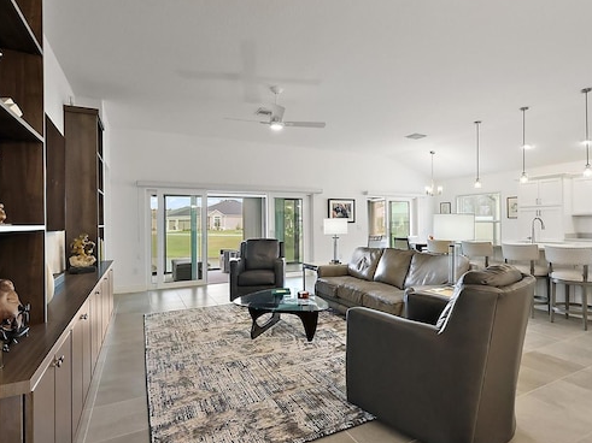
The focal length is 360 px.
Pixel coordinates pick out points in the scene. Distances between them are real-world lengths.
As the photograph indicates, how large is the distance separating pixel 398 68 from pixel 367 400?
3.41m

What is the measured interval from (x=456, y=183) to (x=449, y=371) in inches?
342

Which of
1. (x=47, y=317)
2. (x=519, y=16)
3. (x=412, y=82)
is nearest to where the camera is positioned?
(x=47, y=317)

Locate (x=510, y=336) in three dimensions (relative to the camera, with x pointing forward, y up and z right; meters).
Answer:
(1.79, -0.60, 1.13)

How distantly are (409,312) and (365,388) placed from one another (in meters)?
0.67

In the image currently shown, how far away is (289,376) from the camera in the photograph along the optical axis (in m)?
2.85

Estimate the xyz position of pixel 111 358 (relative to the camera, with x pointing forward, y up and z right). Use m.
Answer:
(3.41, -1.25, -1.67)

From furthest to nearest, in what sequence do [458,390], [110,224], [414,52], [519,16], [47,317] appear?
[110,224], [414,52], [519,16], [47,317], [458,390]

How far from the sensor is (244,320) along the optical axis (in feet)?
14.7

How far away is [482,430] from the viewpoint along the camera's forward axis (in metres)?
1.77

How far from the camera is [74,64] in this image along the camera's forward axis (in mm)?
4077

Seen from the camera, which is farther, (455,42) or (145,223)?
(145,223)

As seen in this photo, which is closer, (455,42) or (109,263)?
(455,42)

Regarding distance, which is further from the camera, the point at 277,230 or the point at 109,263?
the point at 277,230

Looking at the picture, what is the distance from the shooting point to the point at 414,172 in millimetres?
9588

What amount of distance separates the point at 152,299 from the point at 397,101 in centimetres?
486

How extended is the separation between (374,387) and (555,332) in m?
2.89

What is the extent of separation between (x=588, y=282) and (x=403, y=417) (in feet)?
11.0

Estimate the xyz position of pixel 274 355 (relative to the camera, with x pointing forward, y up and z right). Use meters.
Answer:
(3.29, -1.23, -0.19)

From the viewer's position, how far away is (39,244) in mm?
1915

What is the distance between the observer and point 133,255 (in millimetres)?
6741

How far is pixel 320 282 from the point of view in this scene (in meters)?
4.88

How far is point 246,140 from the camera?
7.49m
